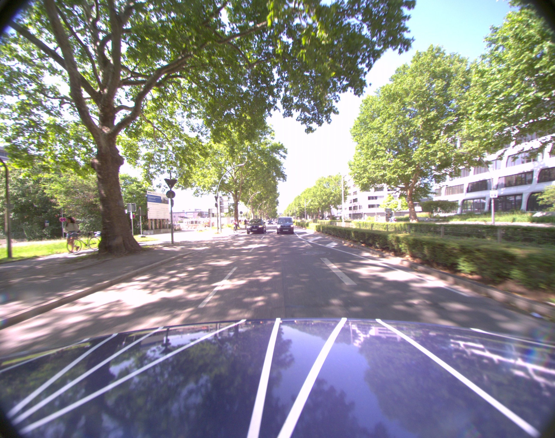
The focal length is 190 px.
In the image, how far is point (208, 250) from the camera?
1135 cm

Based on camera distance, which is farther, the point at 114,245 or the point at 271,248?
the point at 271,248

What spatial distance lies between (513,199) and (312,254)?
48.0 metres

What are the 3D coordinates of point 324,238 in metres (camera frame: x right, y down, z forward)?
(3.63, 1.39, 15.29)

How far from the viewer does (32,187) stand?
2630 cm

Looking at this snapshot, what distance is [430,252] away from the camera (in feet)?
18.3

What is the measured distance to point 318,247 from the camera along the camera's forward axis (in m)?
10.7

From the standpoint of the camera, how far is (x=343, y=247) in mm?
10938

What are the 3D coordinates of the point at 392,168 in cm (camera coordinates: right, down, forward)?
(1656, -768, 2835)

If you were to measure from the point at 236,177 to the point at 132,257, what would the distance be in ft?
91.2

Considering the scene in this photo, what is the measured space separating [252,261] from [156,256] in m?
4.75

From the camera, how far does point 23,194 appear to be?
82.6 ft

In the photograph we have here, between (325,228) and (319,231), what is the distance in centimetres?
307

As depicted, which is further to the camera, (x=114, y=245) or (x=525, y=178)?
(x=525, y=178)

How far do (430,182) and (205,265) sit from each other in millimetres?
41700

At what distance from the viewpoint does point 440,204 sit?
3381 centimetres

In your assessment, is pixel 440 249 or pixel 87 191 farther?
pixel 87 191

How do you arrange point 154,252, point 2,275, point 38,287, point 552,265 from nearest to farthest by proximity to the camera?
point 552,265 < point 38,287 < point 2,275 < point 154,252

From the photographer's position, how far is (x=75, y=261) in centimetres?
809

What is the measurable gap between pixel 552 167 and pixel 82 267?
2125 inches

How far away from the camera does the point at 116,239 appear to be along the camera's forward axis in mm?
8519

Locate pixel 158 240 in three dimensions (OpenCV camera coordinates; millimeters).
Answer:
(-10479, 1641, 16981)

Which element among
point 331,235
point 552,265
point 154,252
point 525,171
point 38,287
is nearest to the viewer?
point 552,265
